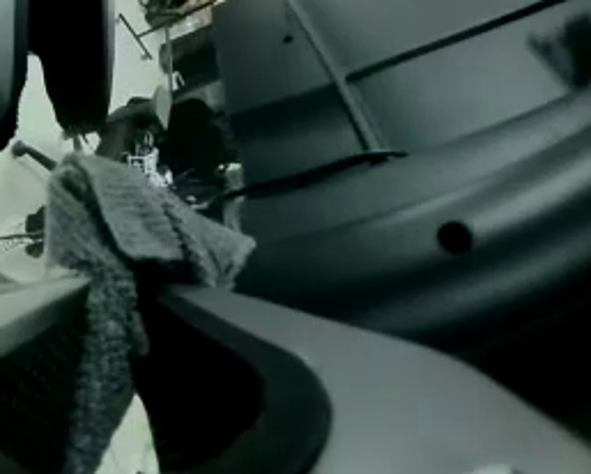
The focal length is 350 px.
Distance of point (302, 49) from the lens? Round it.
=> 32 centimetres
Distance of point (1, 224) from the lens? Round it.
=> 99 centimetres
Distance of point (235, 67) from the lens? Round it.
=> 34 centimetres
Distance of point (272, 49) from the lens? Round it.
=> 34 centimetres
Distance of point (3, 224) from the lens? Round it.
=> 100 centimetres
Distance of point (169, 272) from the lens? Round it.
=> 10 centimetres
